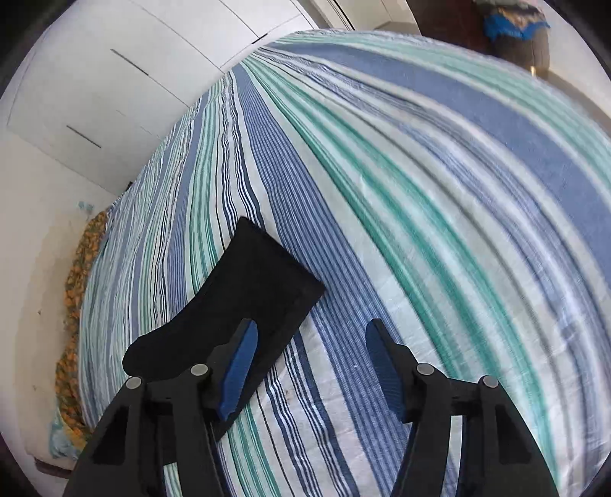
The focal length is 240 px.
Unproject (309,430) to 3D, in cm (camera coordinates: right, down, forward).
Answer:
(-0.1, 11.5, 13.2)

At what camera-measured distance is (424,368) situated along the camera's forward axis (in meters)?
0.072

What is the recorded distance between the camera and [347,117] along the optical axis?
8.50 inches

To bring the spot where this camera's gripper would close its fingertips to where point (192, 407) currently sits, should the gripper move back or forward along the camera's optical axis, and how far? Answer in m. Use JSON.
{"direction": "back", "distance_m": 0.074}

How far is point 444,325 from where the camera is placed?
11.3 cm

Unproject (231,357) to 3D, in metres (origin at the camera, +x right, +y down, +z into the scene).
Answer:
(-0.031, 0.038, 0.085)

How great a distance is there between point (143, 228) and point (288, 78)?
553mm

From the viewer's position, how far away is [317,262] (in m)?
0.175

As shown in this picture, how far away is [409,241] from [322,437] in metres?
0.142

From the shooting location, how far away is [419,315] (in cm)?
12.3

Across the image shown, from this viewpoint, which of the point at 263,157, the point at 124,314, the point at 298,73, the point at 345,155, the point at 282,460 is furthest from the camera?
the point at 124,314

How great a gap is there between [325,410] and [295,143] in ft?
0.863

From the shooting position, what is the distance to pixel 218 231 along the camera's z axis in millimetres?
270

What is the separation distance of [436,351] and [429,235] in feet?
0.233

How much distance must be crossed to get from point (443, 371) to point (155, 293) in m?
0.411

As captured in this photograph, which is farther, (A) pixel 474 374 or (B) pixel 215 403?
(A) pixel 474 374

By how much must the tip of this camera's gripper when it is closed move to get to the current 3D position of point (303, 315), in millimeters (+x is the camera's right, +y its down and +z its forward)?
(-6, 1, 36)

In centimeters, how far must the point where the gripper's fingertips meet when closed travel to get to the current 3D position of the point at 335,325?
2.7

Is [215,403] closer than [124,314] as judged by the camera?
Yes

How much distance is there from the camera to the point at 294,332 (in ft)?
0.542

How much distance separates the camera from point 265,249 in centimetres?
20.7

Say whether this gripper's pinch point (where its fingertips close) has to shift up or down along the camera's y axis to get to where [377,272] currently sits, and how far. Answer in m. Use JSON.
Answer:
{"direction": "up", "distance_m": 0.030}

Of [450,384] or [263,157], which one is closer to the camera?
[450,384]

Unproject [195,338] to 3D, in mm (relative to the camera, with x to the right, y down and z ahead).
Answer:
(-122, 81, 221)

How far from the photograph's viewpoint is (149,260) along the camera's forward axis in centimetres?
41.0

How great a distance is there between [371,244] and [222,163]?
305 mm

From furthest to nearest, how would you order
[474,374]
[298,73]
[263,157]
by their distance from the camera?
[298,73] > [263,157] > [474,374]
